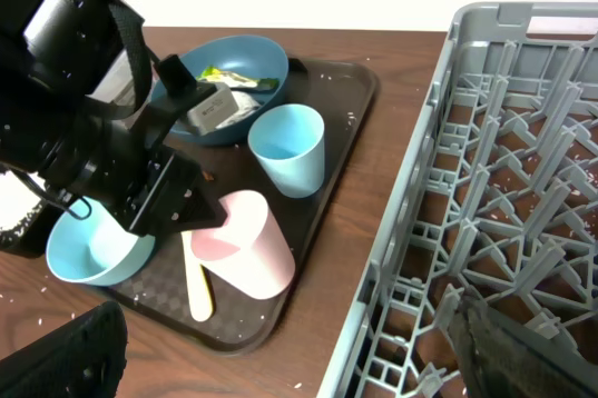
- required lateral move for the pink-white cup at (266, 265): left
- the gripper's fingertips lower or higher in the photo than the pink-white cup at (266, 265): lower
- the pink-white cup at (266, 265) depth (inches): 12.3
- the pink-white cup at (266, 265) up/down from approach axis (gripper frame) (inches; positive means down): 4.4
